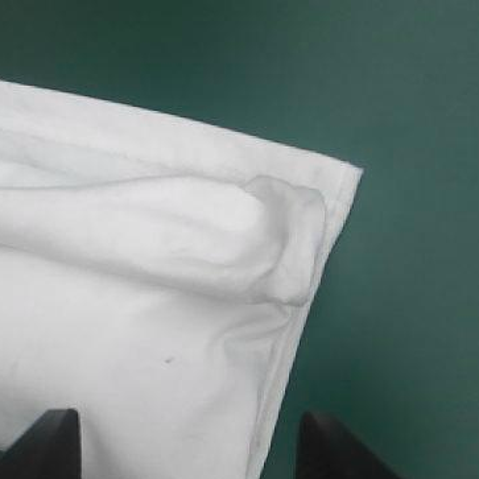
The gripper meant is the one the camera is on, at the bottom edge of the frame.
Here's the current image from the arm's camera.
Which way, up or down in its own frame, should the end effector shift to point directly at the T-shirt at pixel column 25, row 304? down
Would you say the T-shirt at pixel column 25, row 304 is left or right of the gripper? left
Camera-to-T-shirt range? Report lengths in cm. 25.1
